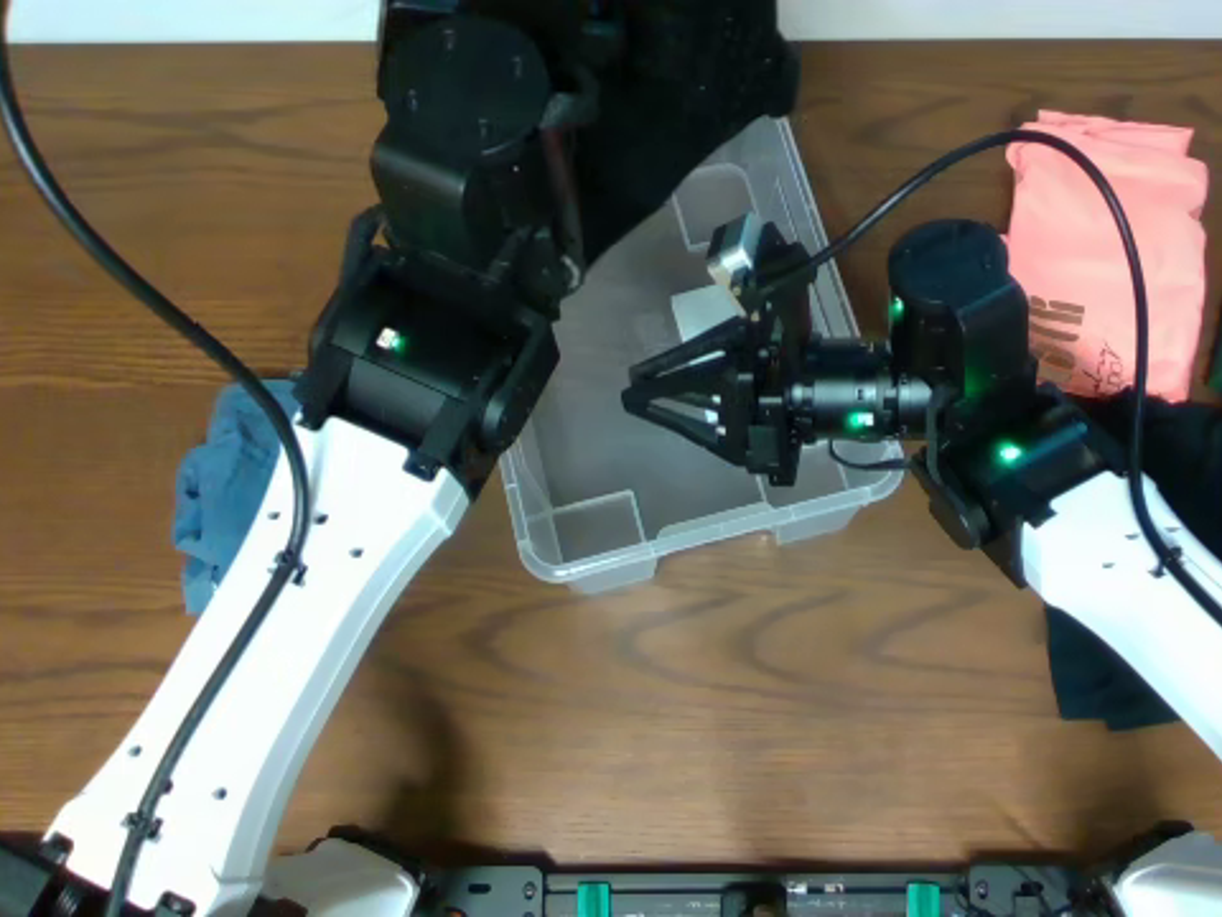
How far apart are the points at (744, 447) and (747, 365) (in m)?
0.052
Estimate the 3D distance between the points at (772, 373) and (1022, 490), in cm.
14.8
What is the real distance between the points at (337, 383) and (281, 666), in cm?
10.7
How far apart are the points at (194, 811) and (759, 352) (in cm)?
36.4
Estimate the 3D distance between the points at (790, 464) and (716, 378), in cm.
6.1
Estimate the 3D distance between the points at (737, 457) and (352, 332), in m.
0.267
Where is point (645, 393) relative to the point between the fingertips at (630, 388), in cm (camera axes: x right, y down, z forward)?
1.0, 0.4, -1.7
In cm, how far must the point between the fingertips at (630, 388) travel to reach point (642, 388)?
2.1
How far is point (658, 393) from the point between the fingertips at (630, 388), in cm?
2.7
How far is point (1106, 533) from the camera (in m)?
0.528
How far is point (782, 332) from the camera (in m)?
0.644
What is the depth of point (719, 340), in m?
0.659
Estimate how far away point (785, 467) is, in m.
0.629
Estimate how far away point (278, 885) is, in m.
0.529
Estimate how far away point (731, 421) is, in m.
0.654
